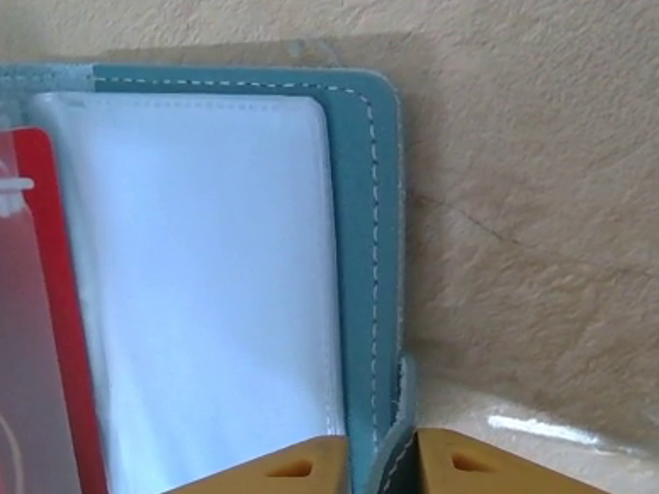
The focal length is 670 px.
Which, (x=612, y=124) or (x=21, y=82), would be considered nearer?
(x=612, y=124)

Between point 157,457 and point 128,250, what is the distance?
0.141ft

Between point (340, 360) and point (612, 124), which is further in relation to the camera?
point (340, 360)

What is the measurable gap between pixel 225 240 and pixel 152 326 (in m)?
0.026

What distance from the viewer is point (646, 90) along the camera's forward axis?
79 mm

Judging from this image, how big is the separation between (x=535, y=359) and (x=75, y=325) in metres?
0.084

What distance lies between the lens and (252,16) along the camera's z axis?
0.102 meters

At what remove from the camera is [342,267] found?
10.1 centimetres

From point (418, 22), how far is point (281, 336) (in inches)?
2.08

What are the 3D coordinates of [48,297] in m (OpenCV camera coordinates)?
(-0.050, 0.009, 0.124)

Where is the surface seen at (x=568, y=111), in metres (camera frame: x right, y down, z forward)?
(0.031, -0.018, 0.084)

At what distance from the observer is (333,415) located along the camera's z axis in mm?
108

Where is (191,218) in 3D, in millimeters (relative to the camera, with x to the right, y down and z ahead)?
(-22, -5, 111)

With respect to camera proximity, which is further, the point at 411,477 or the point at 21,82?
the point at 21,82

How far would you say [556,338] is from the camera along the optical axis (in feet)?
0.314

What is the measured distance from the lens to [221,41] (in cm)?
10.6

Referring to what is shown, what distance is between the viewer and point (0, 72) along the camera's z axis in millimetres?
126

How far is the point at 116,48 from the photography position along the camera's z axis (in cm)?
11.6

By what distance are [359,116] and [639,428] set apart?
60 millimetres

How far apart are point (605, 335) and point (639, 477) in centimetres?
2.3

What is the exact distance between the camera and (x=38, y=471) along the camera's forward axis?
0.426 ft
